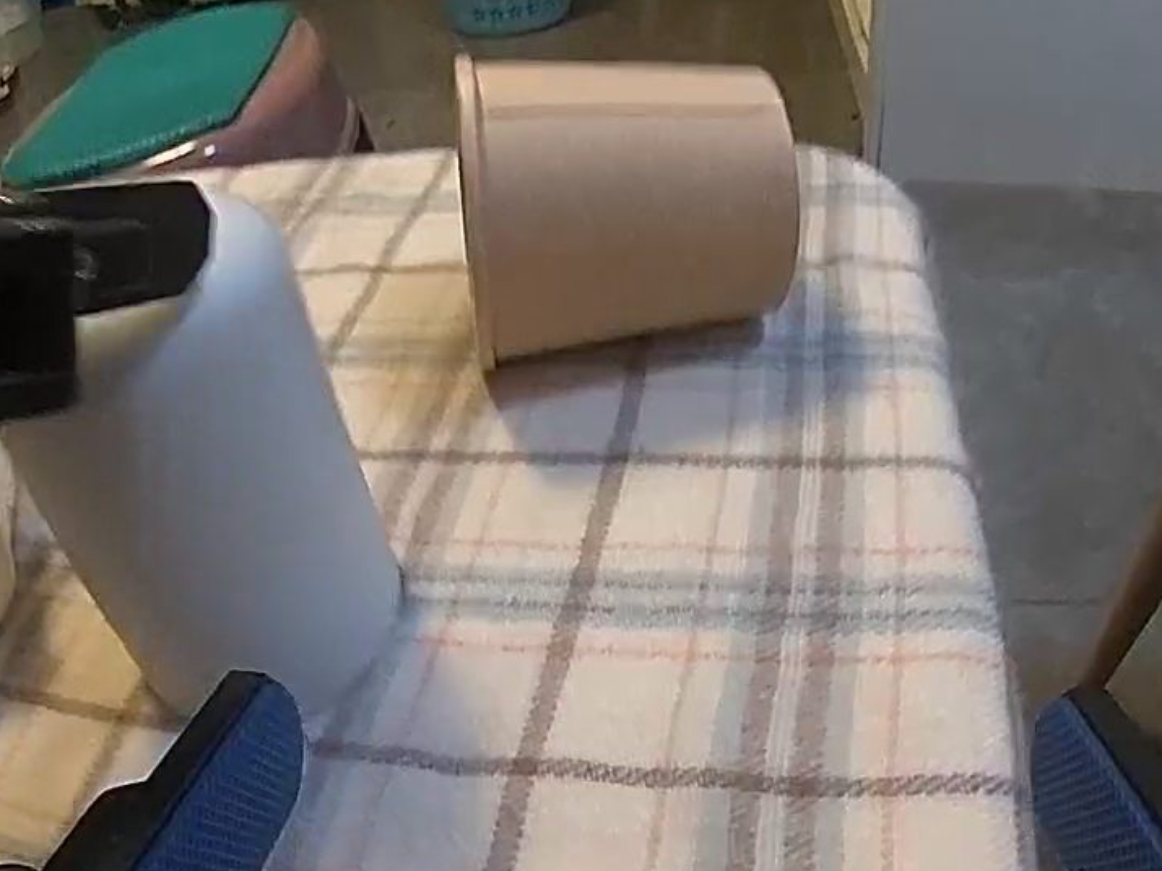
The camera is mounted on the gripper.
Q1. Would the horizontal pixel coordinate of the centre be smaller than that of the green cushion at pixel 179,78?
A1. No

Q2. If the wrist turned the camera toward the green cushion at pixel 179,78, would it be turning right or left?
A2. Left

